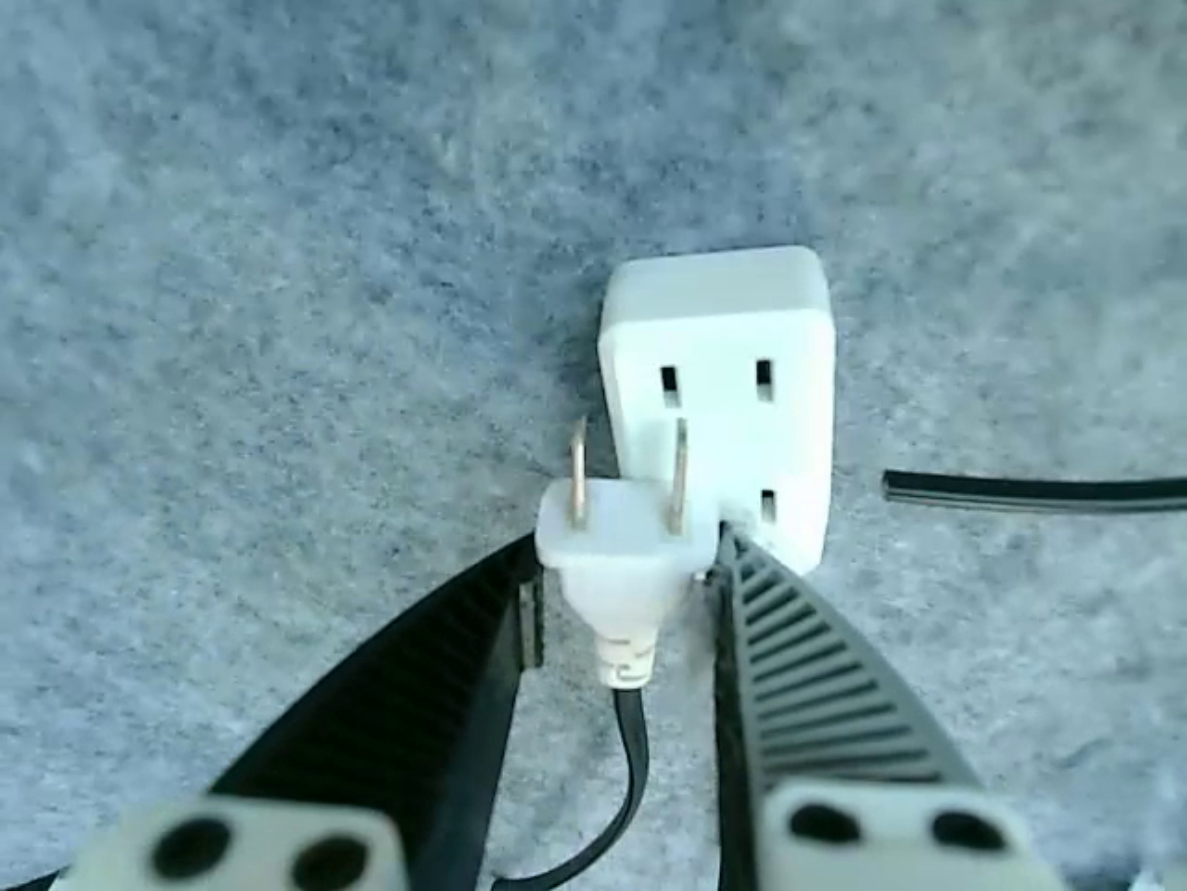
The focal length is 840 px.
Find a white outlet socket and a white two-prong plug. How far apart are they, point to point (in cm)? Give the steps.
White outlet socket: pixel (718, 381), depth ≈ 11.4 cm
White two-prong plug: pixel (612, 567), depth ≈ 12.1 cm
Gap across the image ≈ 3.0 cm
Depth gap = 12.1 - 11.4 = 0.7 cm
Distance = sqrt(gap across the image^2 + depth gap^2) = sqrt(3.0^2 + 0.7^2) = 3.1 cm
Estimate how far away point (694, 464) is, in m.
0.125
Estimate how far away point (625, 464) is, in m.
0.129
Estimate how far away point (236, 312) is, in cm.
13.2
